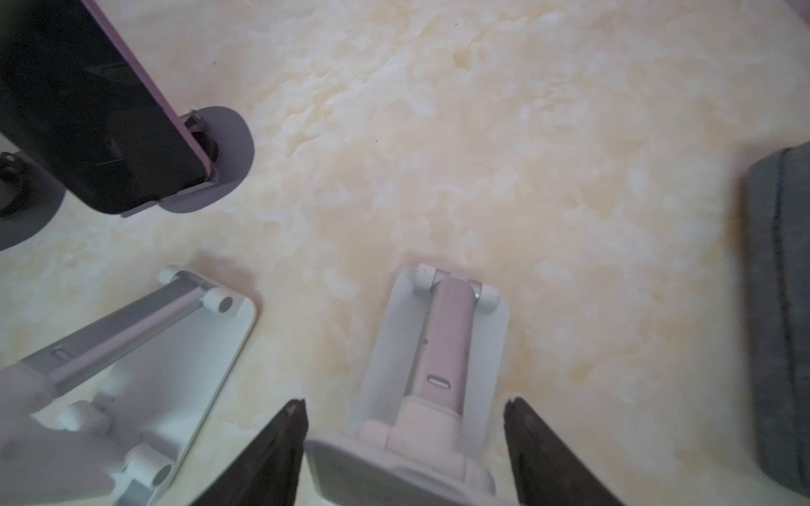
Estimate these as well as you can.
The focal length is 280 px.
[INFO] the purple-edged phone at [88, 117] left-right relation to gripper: Left.
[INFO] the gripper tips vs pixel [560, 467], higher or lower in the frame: Higher.
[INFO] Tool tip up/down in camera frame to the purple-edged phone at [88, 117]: Up.
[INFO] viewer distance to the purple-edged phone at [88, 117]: 13.7 centimetres.
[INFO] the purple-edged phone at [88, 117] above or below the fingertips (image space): Above.
